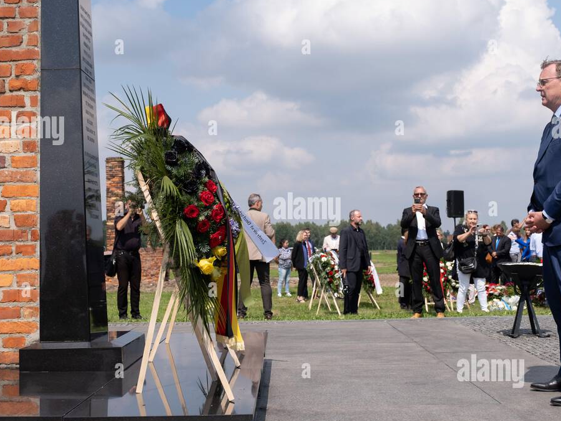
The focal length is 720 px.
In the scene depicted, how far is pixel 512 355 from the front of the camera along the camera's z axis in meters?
7.33

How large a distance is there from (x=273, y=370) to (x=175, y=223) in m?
2.71

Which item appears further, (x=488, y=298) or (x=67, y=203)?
(x=488, y=298)

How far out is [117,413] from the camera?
3.91m

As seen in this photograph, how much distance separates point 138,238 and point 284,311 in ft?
12.2

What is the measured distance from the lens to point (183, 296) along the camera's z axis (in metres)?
4.46

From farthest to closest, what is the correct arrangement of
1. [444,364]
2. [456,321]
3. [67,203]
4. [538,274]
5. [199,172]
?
[456,321] > [538,274] > [444,364] > [67,203] > [199,172]

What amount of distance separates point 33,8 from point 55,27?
24.6 inches

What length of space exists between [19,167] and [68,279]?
1158 millimetres

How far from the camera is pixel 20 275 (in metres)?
6.07

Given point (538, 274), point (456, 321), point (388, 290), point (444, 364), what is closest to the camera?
point (444, 364)

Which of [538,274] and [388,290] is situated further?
[388,290]

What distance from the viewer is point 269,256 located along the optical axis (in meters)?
5.40

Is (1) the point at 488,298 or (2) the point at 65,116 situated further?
(1) the point at 488,298

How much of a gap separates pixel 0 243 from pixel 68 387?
185 cm

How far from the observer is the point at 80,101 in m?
5.68

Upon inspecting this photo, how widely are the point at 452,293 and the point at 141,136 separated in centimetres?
1210

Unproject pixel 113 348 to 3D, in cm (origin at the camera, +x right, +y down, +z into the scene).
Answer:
(-125, 104, 539)

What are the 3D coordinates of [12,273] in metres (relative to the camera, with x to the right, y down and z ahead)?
(-2.25, 0.53, 6.07)

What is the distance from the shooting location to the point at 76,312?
5.51 meters

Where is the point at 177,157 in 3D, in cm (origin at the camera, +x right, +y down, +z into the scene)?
(-64, -33, 452)

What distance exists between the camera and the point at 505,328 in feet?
31.7

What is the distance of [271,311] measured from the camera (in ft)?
41.3
